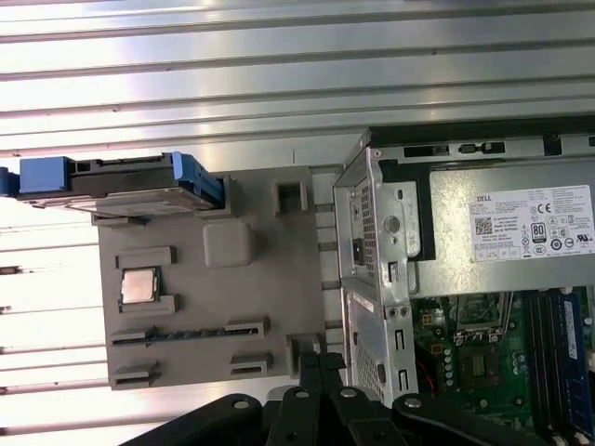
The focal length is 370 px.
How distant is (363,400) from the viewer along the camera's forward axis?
0.352ft

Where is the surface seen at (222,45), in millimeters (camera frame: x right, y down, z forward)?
(-77, -193, 386)

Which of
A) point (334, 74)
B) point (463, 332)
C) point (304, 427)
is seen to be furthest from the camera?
point (334, 74)

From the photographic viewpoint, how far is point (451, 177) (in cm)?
22.3

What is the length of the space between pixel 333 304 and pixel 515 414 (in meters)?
0.210

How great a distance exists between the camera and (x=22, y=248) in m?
0.374

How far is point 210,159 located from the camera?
1.250 feet

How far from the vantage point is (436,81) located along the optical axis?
1.276 feet

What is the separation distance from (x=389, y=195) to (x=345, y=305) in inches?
6.81

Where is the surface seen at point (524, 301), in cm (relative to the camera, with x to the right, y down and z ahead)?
(22.7, 7.3, 36.2)

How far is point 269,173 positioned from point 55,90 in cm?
24.1

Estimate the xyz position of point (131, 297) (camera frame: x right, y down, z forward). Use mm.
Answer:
(-159, 67, 354)

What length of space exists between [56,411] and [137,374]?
0.360 feet

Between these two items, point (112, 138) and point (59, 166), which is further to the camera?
point (112, 138)

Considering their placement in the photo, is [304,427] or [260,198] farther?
[260,198]

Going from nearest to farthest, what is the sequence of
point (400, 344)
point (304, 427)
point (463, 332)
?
point (304, 427), point (400, 344), point (463, 332)

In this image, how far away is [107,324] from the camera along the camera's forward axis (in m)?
0.363

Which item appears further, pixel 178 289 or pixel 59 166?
pixel 178 289

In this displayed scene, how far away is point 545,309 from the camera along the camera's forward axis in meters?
0.359

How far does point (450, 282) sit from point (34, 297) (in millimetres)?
392

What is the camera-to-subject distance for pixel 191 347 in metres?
0.364

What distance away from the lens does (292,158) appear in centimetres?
38.2

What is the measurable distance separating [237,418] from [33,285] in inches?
14.61
